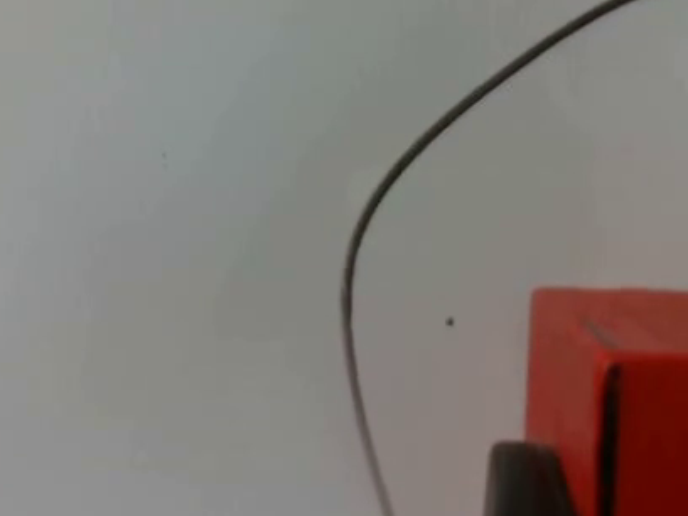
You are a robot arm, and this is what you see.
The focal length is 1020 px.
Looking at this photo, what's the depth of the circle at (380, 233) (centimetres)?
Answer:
15
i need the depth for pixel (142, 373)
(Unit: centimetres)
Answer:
15
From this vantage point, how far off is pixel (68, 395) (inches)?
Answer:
6
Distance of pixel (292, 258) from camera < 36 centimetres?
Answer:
Yes.
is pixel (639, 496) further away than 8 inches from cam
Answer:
No.
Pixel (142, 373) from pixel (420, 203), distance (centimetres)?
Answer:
5
